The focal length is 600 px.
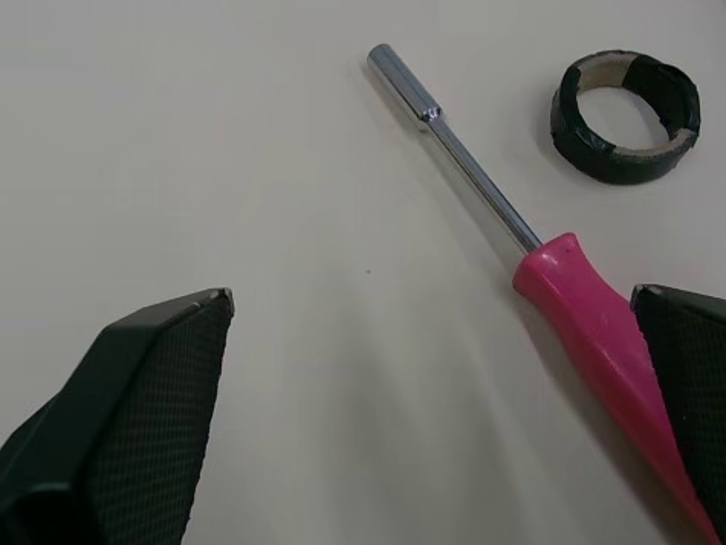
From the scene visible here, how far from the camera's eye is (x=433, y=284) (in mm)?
173

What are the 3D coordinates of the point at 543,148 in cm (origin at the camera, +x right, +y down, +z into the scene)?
(5.8, -4.0, 18.9)

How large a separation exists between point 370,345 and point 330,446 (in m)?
0.029

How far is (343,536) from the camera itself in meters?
0.146

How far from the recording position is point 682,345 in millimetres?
85

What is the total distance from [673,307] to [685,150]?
0.337ft

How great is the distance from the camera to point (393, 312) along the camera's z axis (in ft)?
0.560

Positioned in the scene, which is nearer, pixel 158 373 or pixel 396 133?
pixel 158 373

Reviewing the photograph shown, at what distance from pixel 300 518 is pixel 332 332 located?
4.9 centimetres

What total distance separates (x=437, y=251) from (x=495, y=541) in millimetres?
80

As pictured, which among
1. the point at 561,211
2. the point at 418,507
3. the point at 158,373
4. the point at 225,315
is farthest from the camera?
the point at 561,211

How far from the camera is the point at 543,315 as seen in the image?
0.163 metres

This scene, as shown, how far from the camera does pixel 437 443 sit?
6.03 inches

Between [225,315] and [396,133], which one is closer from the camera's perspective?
[225,315]

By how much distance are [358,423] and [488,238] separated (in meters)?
0.065

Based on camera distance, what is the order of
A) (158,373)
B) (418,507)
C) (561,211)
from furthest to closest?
(561,211), (418,507), (158,373)

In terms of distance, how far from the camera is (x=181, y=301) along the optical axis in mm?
93

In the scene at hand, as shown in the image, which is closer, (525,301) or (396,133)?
(525,301)

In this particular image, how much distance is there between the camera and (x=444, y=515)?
145mm

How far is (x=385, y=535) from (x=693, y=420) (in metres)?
0.086

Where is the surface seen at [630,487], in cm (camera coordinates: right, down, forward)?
(6.4, 5.2, 14.1)

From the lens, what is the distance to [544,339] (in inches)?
6.37

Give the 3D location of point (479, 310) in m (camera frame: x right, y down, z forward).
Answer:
(0.032, 0.011, 0.167)
